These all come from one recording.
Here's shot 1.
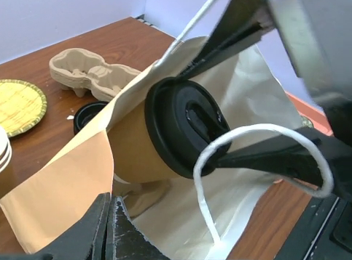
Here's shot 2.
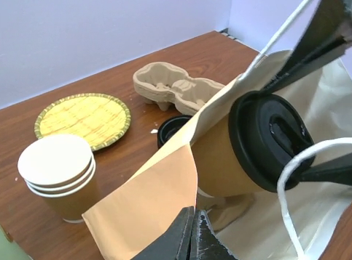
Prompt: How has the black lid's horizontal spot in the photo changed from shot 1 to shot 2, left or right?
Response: Right

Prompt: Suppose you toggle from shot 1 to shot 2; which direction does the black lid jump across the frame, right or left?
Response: Right

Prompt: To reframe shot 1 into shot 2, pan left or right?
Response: Left

